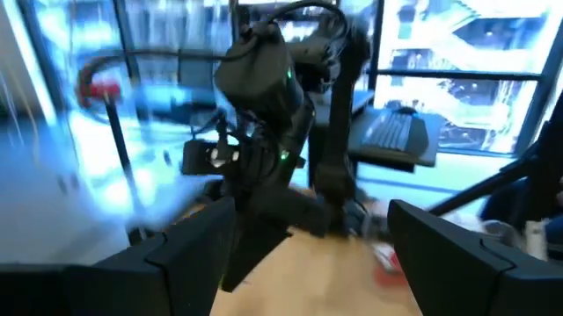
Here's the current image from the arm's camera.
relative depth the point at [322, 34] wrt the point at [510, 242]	-12.8 cm
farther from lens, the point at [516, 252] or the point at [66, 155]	The point at [66, 155]
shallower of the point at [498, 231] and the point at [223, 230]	The point at [223, 230]
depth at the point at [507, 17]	266.9 cm
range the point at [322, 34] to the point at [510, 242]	52.2 cm
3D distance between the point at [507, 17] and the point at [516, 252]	359.6 cm
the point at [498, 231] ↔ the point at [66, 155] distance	394.0 cm
